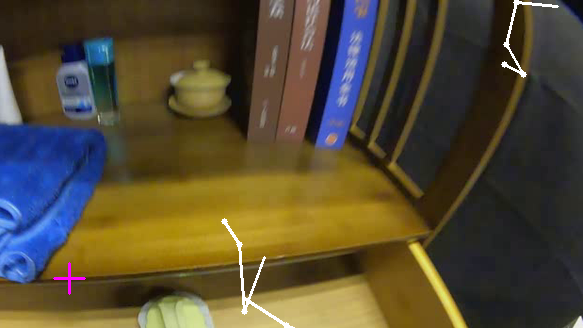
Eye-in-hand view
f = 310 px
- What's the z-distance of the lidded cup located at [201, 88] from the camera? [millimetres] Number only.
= 380
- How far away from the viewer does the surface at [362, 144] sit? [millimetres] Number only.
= 413
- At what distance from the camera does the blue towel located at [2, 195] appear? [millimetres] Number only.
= 152
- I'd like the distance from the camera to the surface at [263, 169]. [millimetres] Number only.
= 335
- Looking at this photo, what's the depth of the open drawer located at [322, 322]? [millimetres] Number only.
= 300
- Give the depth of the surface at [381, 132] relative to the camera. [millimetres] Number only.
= 388
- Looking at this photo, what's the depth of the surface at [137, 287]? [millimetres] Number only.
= 281
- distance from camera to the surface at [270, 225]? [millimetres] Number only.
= 261
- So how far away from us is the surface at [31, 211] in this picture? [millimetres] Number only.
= 164
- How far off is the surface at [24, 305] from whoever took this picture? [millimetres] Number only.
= 214
